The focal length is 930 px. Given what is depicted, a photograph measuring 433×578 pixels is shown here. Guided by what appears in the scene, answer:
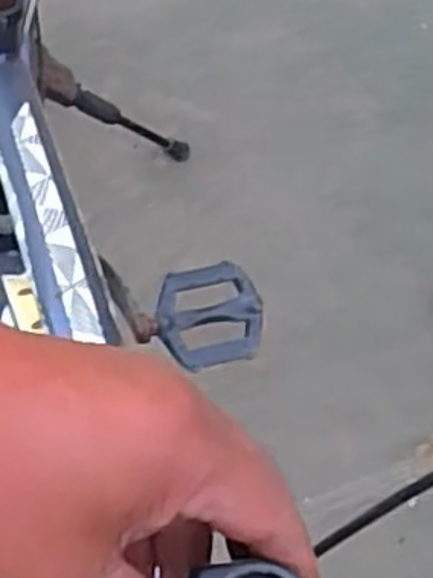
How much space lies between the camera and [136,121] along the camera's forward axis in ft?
3.56

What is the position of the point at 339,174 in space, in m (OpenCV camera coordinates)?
(0.151, -0.140, 1.128)

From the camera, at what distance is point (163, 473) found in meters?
0.27

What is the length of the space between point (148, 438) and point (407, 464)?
84.2 cm

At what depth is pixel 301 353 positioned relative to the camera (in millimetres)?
1098

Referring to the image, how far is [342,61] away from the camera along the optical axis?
1.14m

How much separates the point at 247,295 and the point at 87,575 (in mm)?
490

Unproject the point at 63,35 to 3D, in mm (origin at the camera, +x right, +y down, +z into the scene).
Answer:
(-196, -321, 1149)

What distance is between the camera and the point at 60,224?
524 millimetres

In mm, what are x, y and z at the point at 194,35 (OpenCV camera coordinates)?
(-29, -322, 1149)

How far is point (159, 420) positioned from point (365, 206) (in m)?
0.88

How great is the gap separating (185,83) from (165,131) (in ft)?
0.22

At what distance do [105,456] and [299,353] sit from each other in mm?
845

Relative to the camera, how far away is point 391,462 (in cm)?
107.0

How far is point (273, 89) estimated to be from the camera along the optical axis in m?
1.15

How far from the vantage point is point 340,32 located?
1.15 meters

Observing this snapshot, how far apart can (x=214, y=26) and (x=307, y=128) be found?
7.05 inches

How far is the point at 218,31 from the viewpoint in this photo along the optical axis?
1150 millimetres
